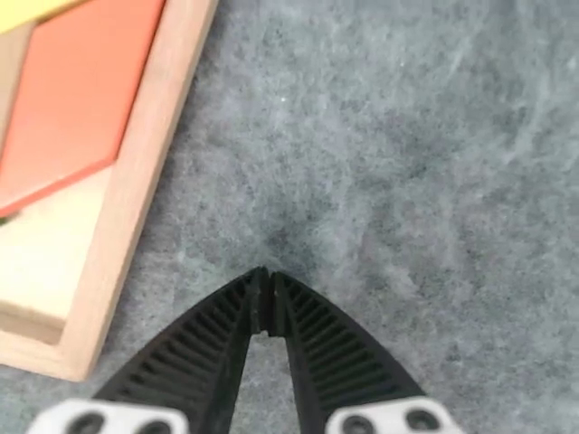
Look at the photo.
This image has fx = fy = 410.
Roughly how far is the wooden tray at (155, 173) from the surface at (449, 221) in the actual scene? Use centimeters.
8.7 centimeters
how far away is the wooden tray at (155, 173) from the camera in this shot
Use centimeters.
11.1 centimeters
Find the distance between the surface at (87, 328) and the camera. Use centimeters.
11.4 centimeters
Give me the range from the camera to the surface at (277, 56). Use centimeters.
11.3 centimeters
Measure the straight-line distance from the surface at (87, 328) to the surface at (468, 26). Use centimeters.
13.6 centimeters
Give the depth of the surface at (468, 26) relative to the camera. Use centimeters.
11.4 centimeters
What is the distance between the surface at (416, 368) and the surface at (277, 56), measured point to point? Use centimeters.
10.6 centimeters
